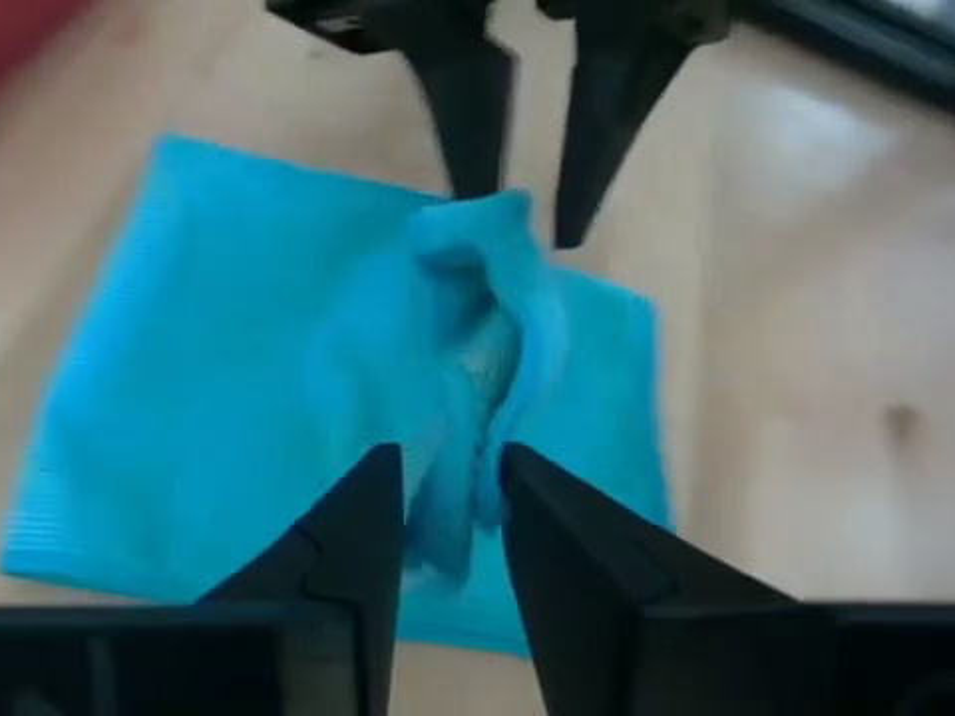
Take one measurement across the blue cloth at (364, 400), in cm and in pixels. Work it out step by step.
Real size ≈ 20.2 cm
Edge pixels: (66, 352), (657, 449)
Size in pixels = sqrt((657 - 66)^2 + (449 - 352)^2) = 599 px
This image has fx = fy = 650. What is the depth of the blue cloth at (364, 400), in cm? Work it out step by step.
Distance from the camera = focal length * real size / size in pixels = 650 * 20.2 / 599 = 21.9 cm
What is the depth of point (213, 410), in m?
0.193
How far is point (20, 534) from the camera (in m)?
0.166
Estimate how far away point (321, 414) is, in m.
0.201
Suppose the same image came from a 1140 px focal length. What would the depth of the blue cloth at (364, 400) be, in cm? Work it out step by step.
Distance from the camera = focal length * real size / size in pixels = 1140 * 20.2 / 599 = 38.4 cm
